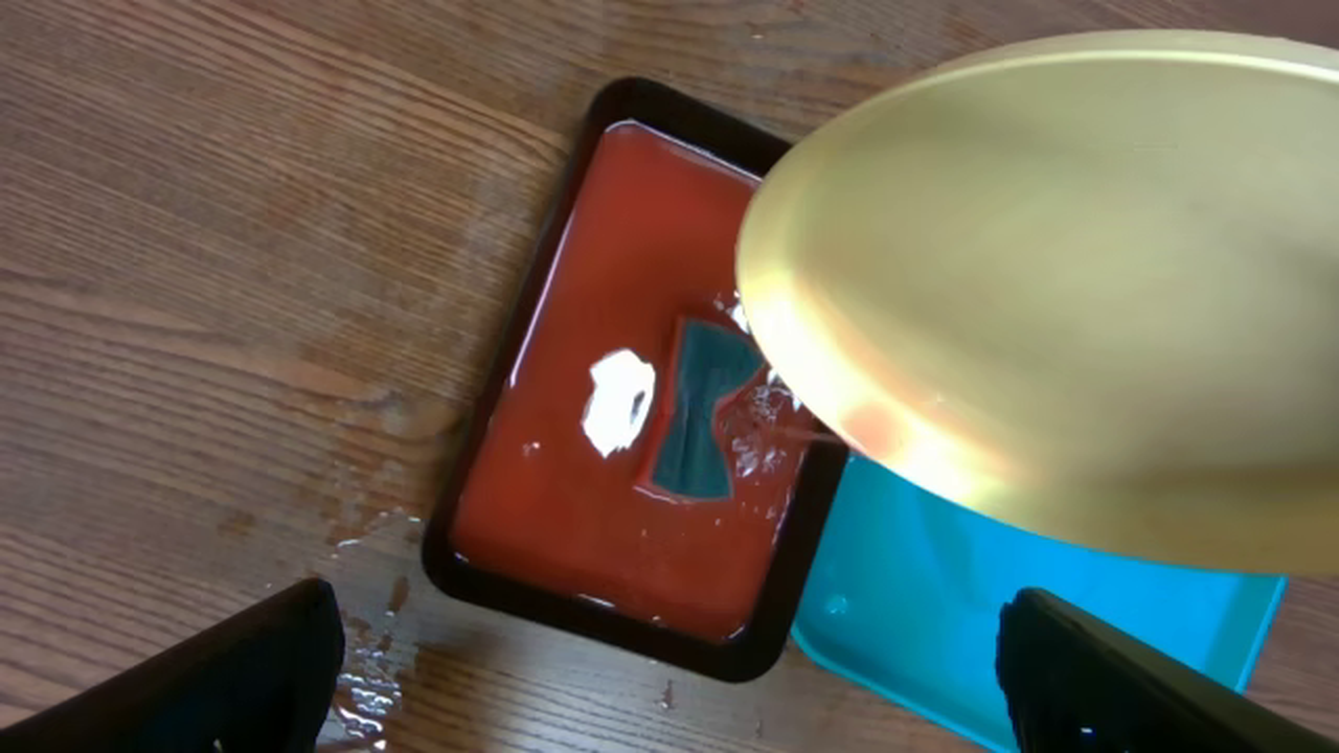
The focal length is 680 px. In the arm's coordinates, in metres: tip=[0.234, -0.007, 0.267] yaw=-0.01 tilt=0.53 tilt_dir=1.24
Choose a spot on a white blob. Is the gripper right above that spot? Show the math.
White blob: pixel (622, 398)
Spot straight below the gripper: (576, 462)
Error right in the image ~ 0.024 m
Error up in the image ~ 0.033 m
Image right, in the arm's axes = (cos(yaw), sin(yaw)) = (cos(-0.01), sin(-0.01)) = (1.000, -0.010)
Image up, in the arm's axes = (-sin(yaw), cos(yaw)) = (0.010, 1.000)
Move = error right * image right + error up * image up = 0.024 * (1.000, -0.010) + 0.033 * (0.010, 1.000) = (0.024, 0.033) m
Target = tip + move = (0.234, -0.007) + (0.024, 0.033) = (0.258, 0.026) m
Distance to move = sqrt(0.024**2 + 0.033**2) = 0.041 m
Lined up (within 0.02 m)? 0.041 >= 0.02, so no
